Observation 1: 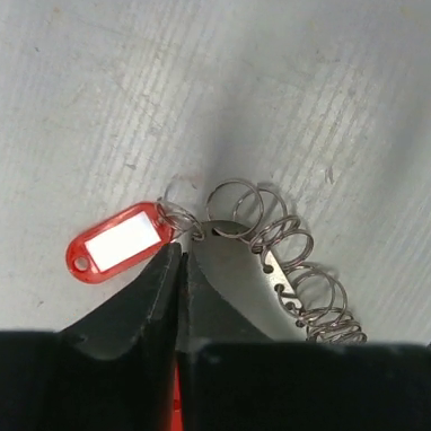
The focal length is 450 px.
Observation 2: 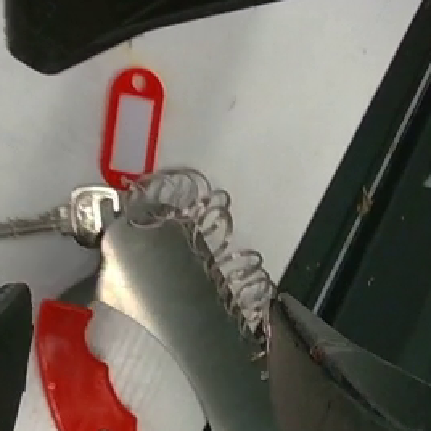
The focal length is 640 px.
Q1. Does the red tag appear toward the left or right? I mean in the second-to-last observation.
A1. left

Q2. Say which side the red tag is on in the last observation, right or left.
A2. left

